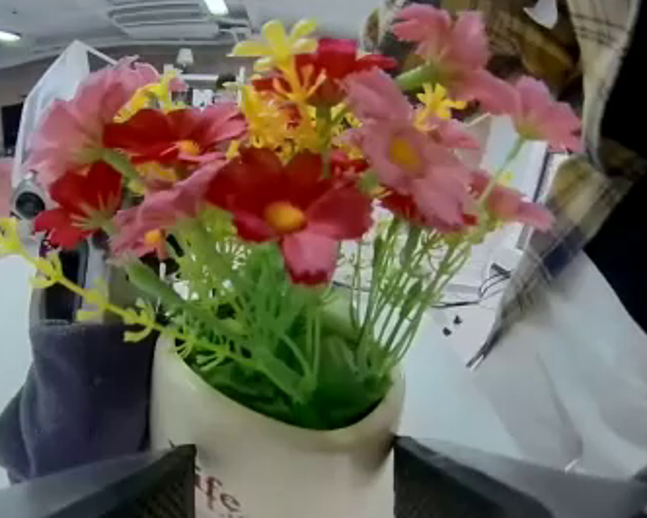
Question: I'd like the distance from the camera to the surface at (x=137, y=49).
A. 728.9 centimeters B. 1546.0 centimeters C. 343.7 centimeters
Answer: C.

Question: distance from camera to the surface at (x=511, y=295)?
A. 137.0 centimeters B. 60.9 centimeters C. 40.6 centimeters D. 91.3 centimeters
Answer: C.

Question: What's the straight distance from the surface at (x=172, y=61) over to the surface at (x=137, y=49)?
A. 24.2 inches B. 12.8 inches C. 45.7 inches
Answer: A.

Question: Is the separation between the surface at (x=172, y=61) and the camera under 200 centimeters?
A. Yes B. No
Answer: B.

